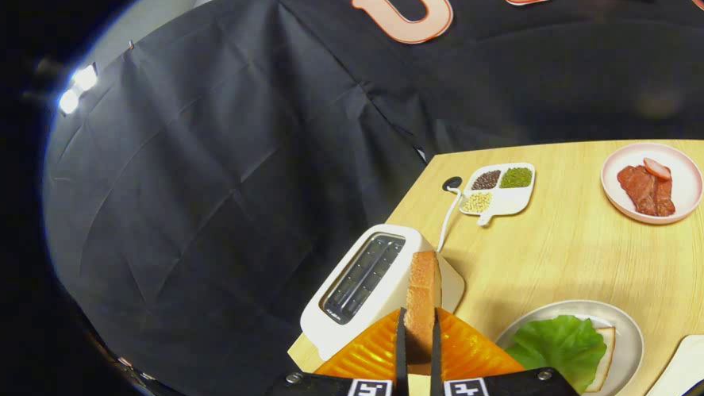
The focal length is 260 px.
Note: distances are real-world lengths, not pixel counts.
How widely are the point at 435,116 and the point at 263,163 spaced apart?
2.140 ft

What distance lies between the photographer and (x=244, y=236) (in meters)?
0.841

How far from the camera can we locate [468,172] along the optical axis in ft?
2.014

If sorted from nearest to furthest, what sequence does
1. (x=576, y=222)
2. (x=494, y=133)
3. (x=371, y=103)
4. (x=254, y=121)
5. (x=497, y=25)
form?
(x=576, y=222)
(x=497, y=25)
(x=494, y=133)
(x=254, y=121)
(x=371, y=103)

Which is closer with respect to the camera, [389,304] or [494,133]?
[389,304]

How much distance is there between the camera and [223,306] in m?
0.796

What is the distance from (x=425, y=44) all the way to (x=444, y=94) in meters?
0.215

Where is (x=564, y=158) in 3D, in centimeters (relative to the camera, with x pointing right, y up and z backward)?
(44.0, 10.5, -41.0)

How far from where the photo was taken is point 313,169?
0.964 m

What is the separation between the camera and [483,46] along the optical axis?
0.494 m

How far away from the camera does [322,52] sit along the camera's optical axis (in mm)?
878

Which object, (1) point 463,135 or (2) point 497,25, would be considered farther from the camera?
(1) point 463,135

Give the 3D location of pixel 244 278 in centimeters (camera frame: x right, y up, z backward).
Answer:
(-40.2, -31.2, -83.7)

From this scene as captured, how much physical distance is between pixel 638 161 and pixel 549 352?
0.419m

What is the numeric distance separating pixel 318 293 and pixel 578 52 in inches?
28.45

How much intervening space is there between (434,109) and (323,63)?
0.484 metres

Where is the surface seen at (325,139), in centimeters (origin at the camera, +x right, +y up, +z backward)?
(-11.1, 25.4, -97.7)

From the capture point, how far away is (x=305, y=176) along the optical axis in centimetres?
94.5

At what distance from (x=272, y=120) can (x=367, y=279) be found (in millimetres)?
766

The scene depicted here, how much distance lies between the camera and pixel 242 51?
2.535 ft

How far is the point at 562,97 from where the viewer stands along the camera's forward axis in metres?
0.431

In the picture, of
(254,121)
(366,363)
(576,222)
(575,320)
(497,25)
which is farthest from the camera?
(254,121)

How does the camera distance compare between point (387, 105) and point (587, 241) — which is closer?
point (587, 241)
